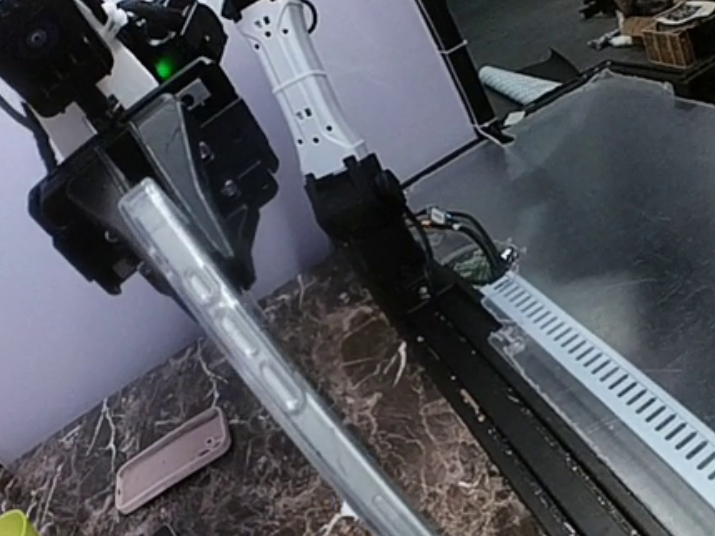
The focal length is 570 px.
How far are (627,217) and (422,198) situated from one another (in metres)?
0.317

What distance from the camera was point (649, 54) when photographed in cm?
278.6

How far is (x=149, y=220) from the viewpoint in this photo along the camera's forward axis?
174mm

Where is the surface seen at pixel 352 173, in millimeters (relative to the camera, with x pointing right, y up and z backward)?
(-5, 93, -560)

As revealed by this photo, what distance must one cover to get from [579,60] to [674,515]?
11.029 ft

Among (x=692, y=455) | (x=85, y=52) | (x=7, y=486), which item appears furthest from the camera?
(x=7, y=486)

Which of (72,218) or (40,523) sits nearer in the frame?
(72,218)

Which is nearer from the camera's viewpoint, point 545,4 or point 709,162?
point 709,162

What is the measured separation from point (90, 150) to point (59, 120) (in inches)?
0.70

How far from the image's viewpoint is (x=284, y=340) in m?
0.662

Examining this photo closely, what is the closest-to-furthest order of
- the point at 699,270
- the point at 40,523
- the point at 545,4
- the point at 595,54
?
the point at 699,270
the point at 40,523
the point at 595,54
the point at 545,4

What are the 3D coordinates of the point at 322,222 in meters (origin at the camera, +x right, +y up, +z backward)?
(-0.036, 0.047, -0.584)

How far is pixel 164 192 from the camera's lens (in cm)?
19.1

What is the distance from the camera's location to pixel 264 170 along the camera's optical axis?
0.244 m

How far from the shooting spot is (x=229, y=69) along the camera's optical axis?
70.8cm

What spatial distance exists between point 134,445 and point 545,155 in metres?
0.640

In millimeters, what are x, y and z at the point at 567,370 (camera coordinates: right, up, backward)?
(164, -79, -421)

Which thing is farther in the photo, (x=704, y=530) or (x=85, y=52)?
(x=704, y=530)

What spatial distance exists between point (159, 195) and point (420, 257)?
0.467m

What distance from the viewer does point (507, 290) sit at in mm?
536

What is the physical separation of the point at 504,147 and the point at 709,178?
0.336 meters

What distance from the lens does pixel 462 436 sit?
422 millimetres

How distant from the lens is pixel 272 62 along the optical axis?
1.761 feet
